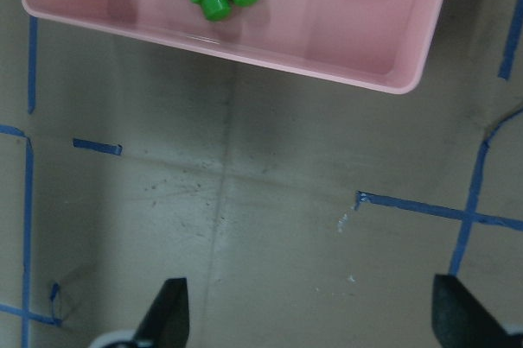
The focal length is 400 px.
(1) How far in the gripper's pointing direction does the pink box at x=327, y=23 lie beyond the fingertips?
Solution: Approximately 24 cm
(2) For the gripper to line up with the pink box at x=327, y=23, what vertical move in the tool frame is needed?
Solution: 15 cm up
(3) How far do I shift left or right to line up with the pink box at x=327, y=23?
Solution: 3 cm to the right
